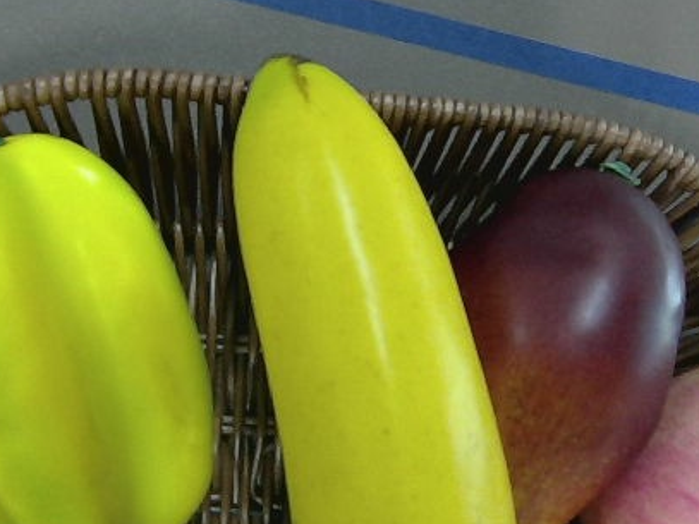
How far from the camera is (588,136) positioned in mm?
197

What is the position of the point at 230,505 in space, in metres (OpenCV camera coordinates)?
(-0.034, 0.069, 0.229)

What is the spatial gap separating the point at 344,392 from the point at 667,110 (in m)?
0.169

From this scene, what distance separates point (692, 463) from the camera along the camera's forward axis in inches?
7.37

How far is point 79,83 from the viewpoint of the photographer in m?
0.186

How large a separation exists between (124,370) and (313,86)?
69 millimetres

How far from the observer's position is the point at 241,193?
153mm

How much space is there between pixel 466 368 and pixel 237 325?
0.100 m

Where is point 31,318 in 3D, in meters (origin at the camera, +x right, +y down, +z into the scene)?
(-0.061, 0.011, 0.154)

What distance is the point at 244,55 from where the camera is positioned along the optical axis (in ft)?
0.755

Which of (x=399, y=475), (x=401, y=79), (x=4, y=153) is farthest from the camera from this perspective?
(x=401, y=79)

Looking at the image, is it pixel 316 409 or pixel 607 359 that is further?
pixel 607 359

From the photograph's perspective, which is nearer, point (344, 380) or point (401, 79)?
point (344, 380)

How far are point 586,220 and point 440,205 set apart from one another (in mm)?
47

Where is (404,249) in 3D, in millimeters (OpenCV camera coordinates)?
(10, -2, 141)

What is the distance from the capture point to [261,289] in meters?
0.149

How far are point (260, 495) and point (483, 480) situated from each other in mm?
106

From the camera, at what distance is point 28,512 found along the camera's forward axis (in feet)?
0.529

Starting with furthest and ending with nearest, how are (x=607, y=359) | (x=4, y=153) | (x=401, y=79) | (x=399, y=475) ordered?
(x=401, y=79)
(x=607, y=359)
(x=4, y=153)
(x=399, y=475)

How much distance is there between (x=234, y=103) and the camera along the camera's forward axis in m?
0.190

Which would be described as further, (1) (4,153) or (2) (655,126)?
(2) (655,126)

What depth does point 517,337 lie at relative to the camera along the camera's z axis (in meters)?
0.178

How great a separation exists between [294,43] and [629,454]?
0.143 metres
